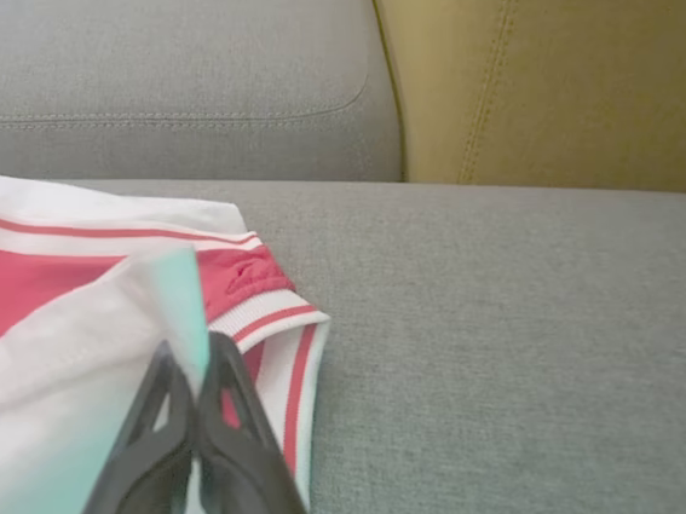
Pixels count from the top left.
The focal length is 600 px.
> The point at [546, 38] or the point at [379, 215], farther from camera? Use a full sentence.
In this photo, of the point at [546, 38] and the point at [379, 215], the more distant one is the point at [546, 38].
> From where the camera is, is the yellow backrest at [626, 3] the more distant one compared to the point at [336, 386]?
Yes
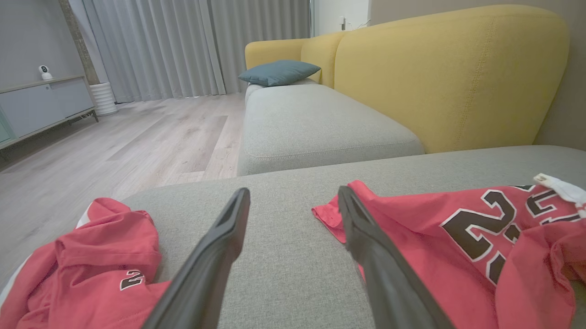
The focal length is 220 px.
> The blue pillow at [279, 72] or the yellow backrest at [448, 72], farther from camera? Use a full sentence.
In this photo, of the blue pillow at [279, 72] and the yellow backrest at [448, 72], the more distant one is the blue pillow.
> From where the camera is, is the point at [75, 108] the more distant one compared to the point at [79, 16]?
No
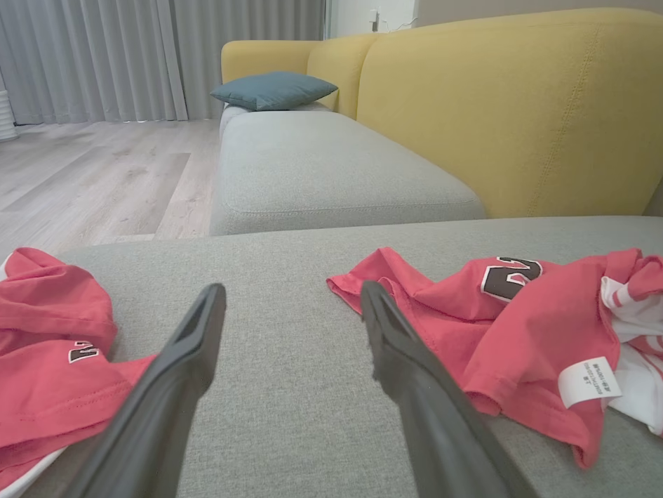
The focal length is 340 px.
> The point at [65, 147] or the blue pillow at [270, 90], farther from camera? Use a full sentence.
In this photo, of the point at [65, 147] and the blue pillow at [270, 90], the more distant one is the point at [65, 147].
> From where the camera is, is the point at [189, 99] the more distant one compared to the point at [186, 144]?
Yes
